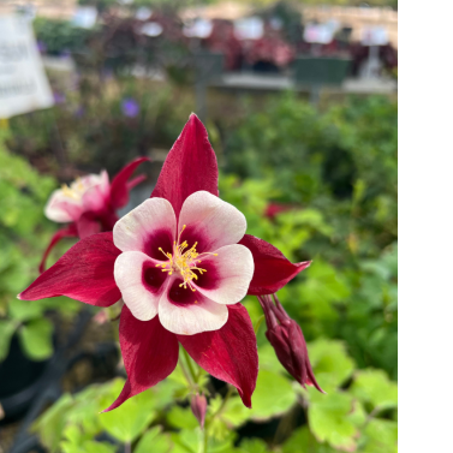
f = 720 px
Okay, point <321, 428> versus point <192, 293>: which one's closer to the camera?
point <192, 293>
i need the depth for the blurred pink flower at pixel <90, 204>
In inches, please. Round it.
9
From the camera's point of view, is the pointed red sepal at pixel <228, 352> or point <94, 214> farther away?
point <94, 214>
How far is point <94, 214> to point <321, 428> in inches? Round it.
4
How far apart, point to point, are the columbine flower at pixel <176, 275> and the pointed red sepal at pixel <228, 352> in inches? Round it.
1
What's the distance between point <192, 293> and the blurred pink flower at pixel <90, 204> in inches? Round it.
2
